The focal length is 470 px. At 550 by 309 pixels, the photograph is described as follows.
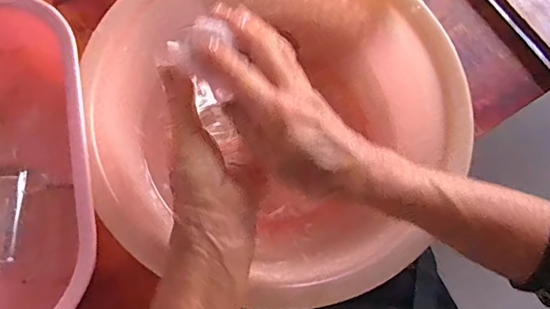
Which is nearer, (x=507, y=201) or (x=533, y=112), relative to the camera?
(x=507, y=201)

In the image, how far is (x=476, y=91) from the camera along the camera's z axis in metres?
0.523

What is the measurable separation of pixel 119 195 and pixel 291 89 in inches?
6.68

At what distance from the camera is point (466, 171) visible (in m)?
0.385

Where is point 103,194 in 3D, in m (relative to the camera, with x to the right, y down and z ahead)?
(-0.133, 0.031, 0.364)

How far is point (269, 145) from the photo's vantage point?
298mm

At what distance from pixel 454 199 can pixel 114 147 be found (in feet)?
0.917

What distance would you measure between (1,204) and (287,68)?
0.915 ft

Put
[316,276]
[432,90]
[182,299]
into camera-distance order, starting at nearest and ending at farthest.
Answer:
[182,299] < [316,276] < [432,90]

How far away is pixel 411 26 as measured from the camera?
1.398ft

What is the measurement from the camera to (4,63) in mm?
441

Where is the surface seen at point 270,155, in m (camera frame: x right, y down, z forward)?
(-0.003, 0.001, 0.300)

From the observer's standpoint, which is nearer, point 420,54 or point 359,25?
point 420,54

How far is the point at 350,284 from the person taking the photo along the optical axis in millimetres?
359

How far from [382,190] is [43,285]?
1.169 feet

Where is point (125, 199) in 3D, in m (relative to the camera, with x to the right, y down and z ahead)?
(-0.120, 0.036, 0.378)

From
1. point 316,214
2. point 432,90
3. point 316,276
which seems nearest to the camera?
point 316,276

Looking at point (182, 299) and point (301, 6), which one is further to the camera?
point (301, 6)

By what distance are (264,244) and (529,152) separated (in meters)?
1.439

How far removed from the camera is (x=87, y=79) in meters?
0.391

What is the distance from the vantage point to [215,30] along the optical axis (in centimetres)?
31.4

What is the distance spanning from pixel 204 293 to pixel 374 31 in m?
0.311

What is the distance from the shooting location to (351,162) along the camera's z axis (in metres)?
0.291
